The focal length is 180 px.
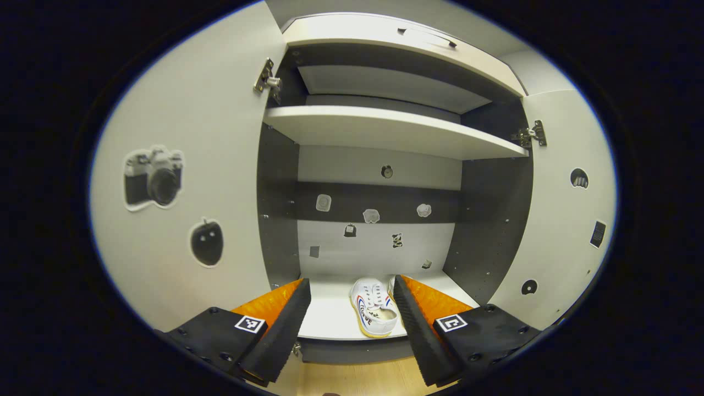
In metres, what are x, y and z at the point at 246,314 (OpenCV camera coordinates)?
(-0.065, 0.080, 0.071)

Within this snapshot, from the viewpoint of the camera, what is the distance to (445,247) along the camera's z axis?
0.518 meters

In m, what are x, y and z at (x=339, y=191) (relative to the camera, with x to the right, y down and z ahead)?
(-0.034, -0.023, 0.477)

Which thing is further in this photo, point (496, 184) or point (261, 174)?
point (496, 184)

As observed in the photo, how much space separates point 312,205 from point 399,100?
0.423 m

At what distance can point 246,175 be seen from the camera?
0.614 feet

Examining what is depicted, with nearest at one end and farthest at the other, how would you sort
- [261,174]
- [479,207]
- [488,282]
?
[261,174], [488,282], [479,207]

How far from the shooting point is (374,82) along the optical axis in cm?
32.0

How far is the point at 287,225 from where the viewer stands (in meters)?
0.388

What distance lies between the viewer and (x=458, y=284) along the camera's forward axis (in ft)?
1.379

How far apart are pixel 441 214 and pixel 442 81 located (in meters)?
0.431

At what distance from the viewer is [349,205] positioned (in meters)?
0.485

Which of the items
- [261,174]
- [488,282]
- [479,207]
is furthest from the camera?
[479,207]

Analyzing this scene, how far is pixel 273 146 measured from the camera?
263 mm

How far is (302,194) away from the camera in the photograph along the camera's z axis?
474 millimetres

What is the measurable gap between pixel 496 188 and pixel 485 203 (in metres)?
0.062

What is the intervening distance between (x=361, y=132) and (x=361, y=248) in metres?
0.367

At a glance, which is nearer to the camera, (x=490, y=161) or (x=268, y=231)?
(x=268, y=231)

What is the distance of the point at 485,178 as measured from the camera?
0.380m

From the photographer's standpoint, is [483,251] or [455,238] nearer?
[483,251]

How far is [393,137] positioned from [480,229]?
370mm

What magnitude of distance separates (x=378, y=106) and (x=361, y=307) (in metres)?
0.559

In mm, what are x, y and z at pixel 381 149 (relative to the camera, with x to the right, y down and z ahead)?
(81, -154, 463)
